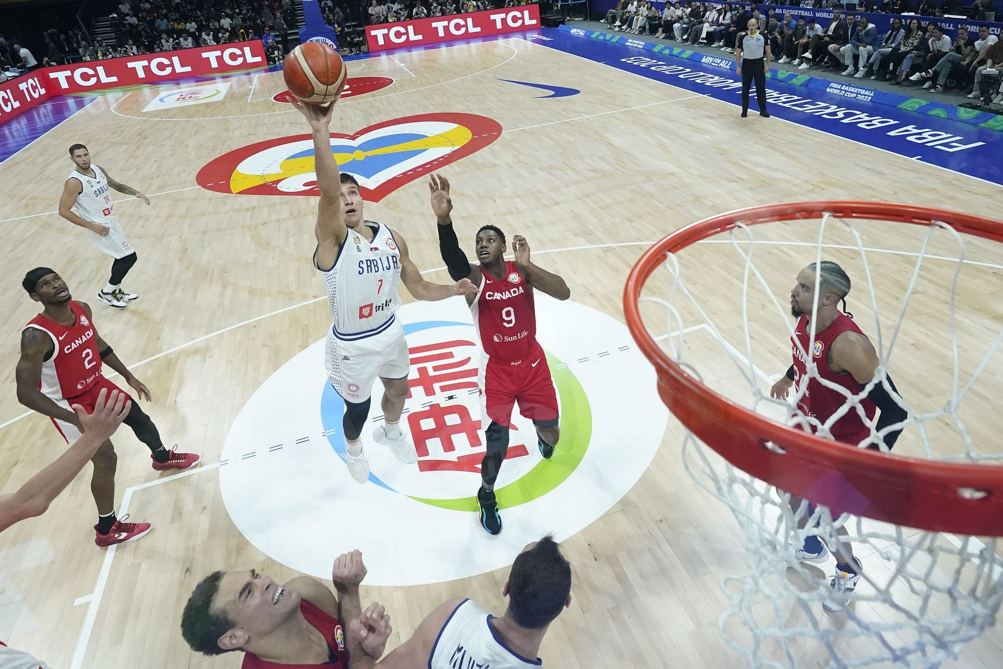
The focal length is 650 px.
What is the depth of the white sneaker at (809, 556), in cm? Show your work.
Edges: (795, 555), (828, 553)
Real span across the view: about 18.6 cm
Apparent span = sqrt((828 - 795)^2 + (555 - 553)^2) = 33 px
Distance = focal length * real span / apparent span = 650 * 18.6 / 33 = 366.4 cm
